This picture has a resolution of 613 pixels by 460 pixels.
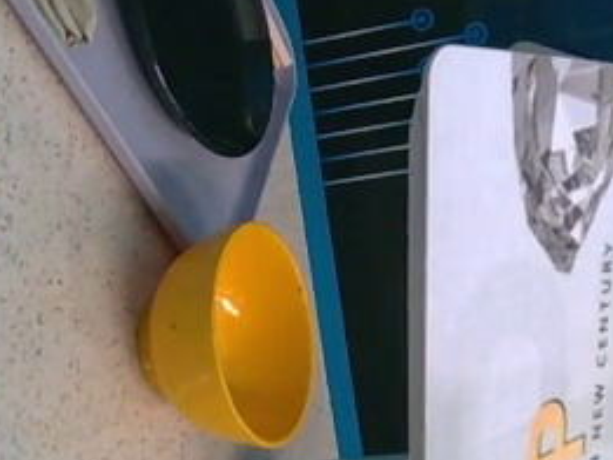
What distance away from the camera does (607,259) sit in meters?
0.098

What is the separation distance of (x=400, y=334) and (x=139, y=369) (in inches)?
12.21

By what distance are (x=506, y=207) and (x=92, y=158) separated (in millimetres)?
383

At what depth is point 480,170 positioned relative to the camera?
0.080 metres

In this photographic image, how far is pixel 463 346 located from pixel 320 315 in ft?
2.076

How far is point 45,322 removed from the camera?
39.8cm

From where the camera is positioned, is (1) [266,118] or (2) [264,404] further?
(1) [266,118]

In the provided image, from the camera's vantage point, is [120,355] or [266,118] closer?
[120,355]

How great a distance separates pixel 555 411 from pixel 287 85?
22.26 inches

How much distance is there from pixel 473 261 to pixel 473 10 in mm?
644

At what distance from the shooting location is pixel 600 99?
94mm

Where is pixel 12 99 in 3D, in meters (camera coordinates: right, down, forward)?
(-0.120, -0.053, 0.402)

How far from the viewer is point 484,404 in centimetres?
8.3

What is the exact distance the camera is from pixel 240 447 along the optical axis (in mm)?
531

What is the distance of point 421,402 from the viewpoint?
0.077 meters

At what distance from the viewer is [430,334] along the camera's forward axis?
77mm

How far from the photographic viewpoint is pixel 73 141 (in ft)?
1.429

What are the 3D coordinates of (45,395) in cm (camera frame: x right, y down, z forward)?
(-10.7, 6.9, 39.1)

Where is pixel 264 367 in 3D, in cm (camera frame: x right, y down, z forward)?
(-2.1, 7.3, 48.3)
